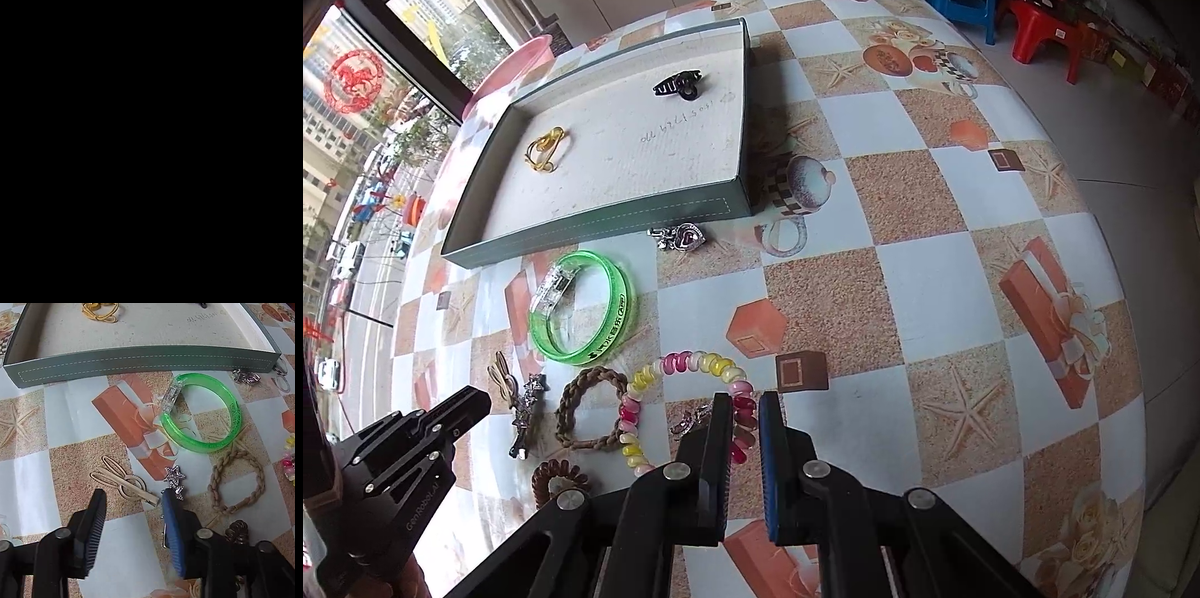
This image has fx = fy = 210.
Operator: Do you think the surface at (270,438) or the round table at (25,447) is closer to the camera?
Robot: round table at (25,447)
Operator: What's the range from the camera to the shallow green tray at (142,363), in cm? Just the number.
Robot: 17.9
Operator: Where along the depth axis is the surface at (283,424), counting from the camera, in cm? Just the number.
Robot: 18.9
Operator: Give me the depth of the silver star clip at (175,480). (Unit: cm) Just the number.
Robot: 15.9
